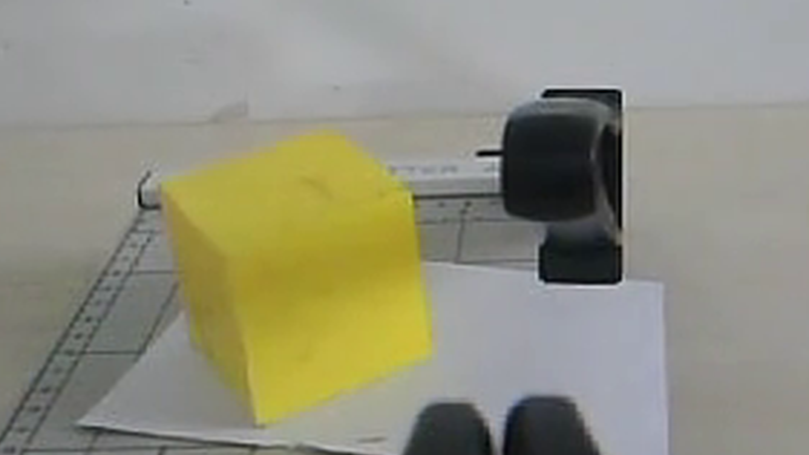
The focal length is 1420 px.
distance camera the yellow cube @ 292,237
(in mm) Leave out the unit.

420

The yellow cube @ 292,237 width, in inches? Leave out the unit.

3.1

